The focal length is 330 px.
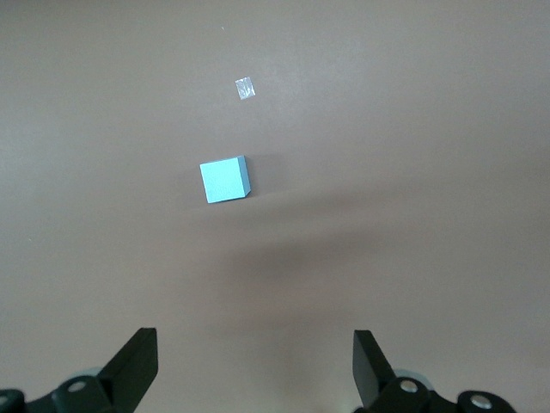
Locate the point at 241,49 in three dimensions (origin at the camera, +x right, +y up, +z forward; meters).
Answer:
(-0.055, 0.246, 0.507)

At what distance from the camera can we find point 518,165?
52.6 cm

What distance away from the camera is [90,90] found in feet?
1.751

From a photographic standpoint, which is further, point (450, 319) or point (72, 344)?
point (72, 344)

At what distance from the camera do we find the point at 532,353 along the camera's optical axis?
60.2 cm

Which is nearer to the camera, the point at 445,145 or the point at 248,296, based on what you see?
the point at 445,145

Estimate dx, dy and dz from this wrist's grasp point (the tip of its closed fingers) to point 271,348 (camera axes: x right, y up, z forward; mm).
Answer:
(0, -198, 464)

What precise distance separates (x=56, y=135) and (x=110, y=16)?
0.212 meters

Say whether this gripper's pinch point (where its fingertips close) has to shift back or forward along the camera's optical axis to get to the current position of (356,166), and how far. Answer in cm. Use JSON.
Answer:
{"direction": "forward", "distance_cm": 37.6}

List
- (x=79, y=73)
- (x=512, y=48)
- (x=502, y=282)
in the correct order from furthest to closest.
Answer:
(x=502, y=282) → (x=79, y=73) → (x=512, y=48)

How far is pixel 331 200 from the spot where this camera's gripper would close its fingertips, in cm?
41.1

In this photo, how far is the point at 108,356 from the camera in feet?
2.147

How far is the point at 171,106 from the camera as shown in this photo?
53.3 centimetres

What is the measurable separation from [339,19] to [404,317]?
1.666 feet

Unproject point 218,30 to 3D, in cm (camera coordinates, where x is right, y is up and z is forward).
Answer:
(-9.0, 27.3, 50.3)

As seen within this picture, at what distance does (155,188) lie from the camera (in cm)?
56.7

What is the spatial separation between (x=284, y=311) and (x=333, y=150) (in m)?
0.301

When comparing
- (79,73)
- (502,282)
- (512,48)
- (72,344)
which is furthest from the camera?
(72,344)

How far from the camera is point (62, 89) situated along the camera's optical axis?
21.10 inches

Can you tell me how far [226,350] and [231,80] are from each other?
19.13 inches

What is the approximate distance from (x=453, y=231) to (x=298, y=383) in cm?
40.4

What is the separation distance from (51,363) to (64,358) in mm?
31

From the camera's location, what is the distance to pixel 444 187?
1.773 feet

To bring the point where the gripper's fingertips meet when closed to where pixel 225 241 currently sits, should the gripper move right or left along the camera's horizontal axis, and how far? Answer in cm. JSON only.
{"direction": "left", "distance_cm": 8.1}

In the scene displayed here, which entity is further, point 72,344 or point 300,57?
point 72,344

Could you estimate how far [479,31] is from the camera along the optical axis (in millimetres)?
484

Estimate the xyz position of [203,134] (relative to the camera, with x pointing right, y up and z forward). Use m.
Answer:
(-0.121, 0.123, 0.542)
